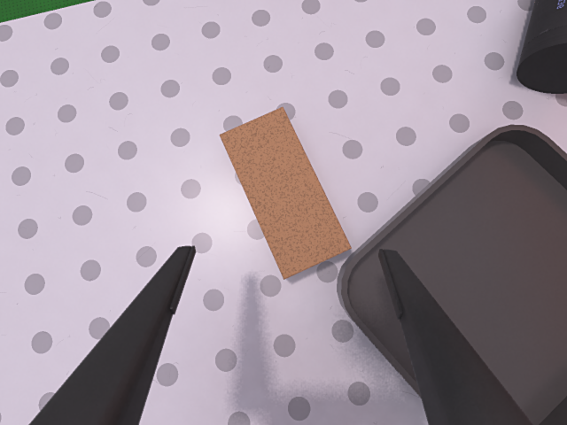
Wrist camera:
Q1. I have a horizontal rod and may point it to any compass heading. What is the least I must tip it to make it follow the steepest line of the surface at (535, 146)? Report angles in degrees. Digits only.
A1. 90

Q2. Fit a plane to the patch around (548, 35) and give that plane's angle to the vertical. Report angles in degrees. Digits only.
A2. 31

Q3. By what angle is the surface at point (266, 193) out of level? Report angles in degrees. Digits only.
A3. 0

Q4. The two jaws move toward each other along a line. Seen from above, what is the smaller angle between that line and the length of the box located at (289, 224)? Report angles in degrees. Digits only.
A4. 65

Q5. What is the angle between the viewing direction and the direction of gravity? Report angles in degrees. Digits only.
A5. 9

